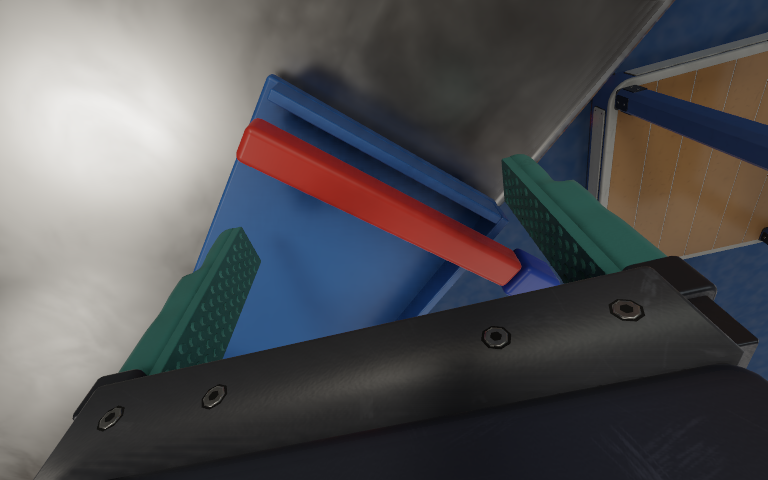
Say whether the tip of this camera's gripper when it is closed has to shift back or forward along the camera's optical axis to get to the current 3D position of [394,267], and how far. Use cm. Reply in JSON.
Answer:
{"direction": "forward", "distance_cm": 5.8}

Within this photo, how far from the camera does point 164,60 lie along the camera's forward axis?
15.2 centimetres

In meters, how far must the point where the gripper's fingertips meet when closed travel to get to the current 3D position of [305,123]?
0.053

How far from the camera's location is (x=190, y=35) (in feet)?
0.484

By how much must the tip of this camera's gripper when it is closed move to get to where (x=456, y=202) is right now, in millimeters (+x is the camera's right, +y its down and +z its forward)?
(40, -7, 18)

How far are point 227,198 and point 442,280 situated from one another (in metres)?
0.123

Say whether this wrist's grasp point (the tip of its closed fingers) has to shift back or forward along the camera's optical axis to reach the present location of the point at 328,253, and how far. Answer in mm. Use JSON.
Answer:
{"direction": "forward", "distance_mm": 50}

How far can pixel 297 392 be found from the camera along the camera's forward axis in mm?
60

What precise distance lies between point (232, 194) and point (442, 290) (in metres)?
0.123

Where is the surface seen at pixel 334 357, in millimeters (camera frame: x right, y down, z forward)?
(-9, 21, 64)

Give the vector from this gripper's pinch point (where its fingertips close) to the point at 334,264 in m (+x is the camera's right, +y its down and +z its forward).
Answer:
(-0.024, 0.026, 0.055)

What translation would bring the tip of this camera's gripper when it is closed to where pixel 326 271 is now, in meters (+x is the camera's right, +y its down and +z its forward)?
(-0.029, 0.030, 0.057)

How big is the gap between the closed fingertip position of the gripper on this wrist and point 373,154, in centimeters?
2.6

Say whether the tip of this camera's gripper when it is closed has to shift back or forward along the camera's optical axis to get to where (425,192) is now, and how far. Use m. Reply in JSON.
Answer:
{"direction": "forward", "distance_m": 0.032}

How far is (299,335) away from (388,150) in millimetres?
144

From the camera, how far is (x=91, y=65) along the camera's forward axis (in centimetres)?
15.2

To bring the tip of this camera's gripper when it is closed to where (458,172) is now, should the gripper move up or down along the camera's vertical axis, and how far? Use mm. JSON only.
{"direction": "up", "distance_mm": 24}

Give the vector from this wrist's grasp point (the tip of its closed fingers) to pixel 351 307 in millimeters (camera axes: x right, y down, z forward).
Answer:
(-16, 55, 74)

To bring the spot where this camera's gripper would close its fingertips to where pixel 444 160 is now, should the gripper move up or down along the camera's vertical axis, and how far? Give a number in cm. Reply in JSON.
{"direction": "up", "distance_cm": 3.0}

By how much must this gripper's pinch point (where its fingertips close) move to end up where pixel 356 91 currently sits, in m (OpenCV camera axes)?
(-0.008, -0.057, 0.011)
